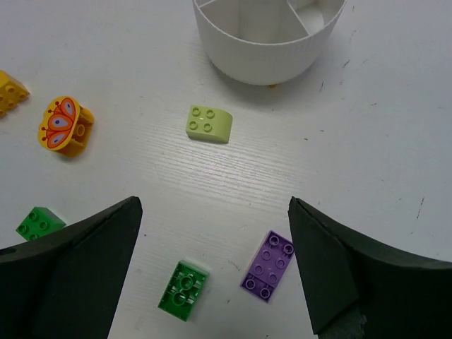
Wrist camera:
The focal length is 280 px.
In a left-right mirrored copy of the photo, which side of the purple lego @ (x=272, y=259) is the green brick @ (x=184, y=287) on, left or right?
right
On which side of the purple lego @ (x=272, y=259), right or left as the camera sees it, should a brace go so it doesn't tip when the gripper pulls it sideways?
left
